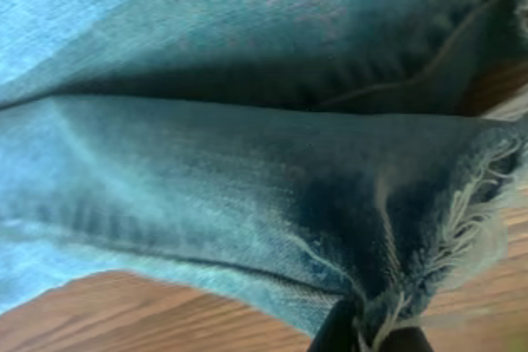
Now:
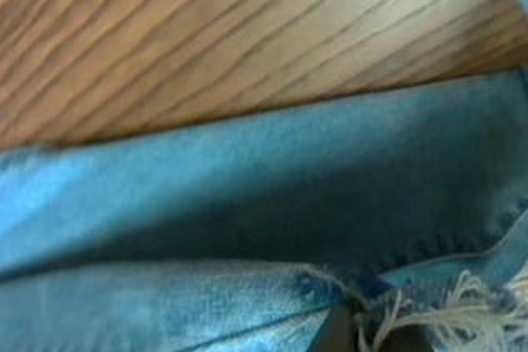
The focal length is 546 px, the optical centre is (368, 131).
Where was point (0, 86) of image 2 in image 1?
out of view
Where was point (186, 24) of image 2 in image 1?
out of view
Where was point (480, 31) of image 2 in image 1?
out of view
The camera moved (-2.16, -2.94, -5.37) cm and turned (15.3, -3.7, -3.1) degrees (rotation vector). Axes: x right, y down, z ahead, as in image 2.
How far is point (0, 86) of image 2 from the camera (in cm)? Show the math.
Match in image 1: out of view, so can't triangulate
Depth ≈ 25.7 cm
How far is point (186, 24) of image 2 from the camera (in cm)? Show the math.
Match in image 1: out of view, so can't triangulate
Depth ≈ 21.5 cm
